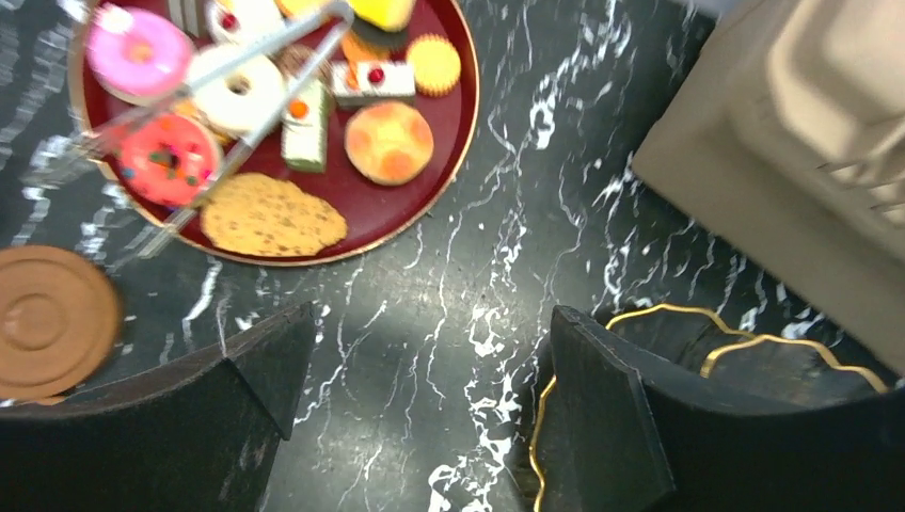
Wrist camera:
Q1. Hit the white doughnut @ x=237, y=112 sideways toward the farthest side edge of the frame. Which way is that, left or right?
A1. right

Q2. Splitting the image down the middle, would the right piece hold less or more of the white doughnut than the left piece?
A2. less

